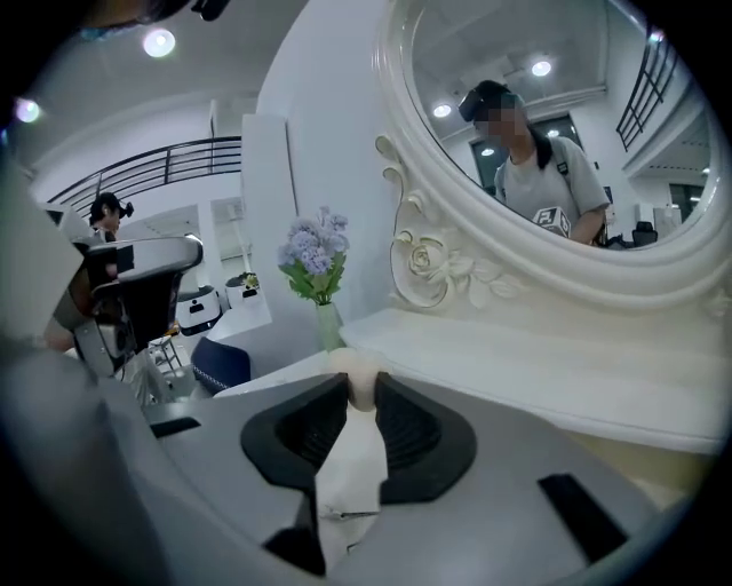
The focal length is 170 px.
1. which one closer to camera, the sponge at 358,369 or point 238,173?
the sponge at 358,369
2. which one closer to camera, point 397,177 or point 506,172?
point 506,172
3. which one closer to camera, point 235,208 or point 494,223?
point 494,223
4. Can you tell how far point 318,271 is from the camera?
approx. 25.8 cm
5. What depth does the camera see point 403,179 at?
approx. 24.8 cm
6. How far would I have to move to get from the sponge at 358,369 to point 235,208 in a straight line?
approx. 398.2 cm
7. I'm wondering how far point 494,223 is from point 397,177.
approx. 17.3 cm
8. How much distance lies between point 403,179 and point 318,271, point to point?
approx. 20.0 cm
